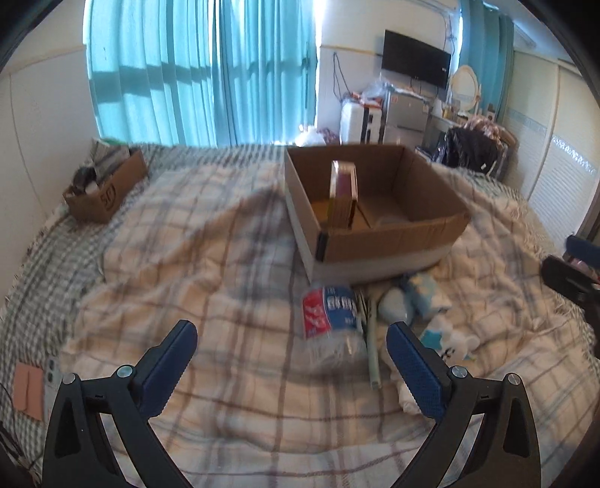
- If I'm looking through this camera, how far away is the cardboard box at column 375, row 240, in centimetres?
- 21.1 cm.
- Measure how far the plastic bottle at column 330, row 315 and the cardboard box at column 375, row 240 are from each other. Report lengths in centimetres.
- 8.3 cm.
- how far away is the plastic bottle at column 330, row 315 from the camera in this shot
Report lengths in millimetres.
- 212 mm.
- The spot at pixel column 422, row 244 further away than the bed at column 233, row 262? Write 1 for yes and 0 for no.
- 0
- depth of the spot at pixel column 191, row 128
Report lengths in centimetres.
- 133.3 cm.
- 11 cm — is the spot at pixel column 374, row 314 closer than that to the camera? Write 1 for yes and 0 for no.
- 0
